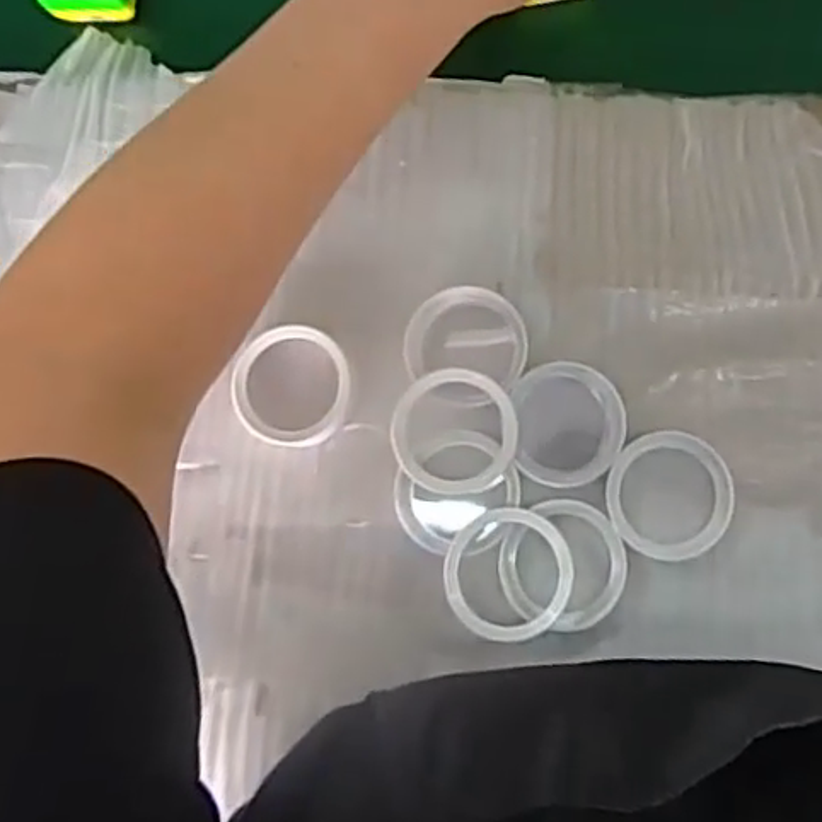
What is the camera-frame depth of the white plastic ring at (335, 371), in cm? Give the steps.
Opposite edges: (290, 325), (290, 449)
Physical size parallel to the image plane ≈ 5.6 cm
Size in the image = 449 − 325 = 124 px
Focal length ≈ 960 px
Depth = focal length × physical size / size in the image = 960 × 5.6 / 124 = 43.4 cm
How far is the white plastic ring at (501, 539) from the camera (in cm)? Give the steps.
Opposite edges: (508, 508), (508, 643)
Physical size parallel to the image plane ≈ 5.7 cm
Size in the image = 643 − 508 = 135 px
Depth = focal length × physical size / size in the image = 960 × 5.7 / 135 = 40.5 cm
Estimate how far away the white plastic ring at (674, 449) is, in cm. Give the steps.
Opposite edges: (669, 430), (669, 563)
Physical size parallel to the image plane ≈ 5.9 cm
Size in the image = 563 − 430 = 133 px
Depth = focal length × physical size / size in the image = 960 × 5.9 / 133 = 42.6 cm
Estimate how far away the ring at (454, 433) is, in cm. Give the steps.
Opposite edges: (389, 433), (518, 433)
Physical size parallel to the image plane ≈ 5.5 cm
Size in the image = 518 − 389 = 129 px
Depth = focal length × physical size / size in the image = 960 × 5.5 / 129 = 40.9 cm
